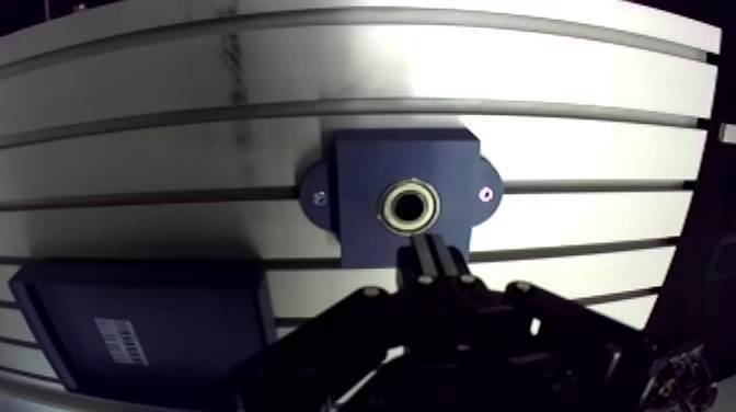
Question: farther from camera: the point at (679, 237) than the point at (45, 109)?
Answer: yes

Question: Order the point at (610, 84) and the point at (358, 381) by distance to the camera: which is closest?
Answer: point at (358, 381)

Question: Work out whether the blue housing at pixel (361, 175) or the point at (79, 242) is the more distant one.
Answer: point at (79, 242)

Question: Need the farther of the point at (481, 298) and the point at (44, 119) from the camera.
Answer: point at (44, 119)

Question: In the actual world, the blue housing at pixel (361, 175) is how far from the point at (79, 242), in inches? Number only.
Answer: 8.4

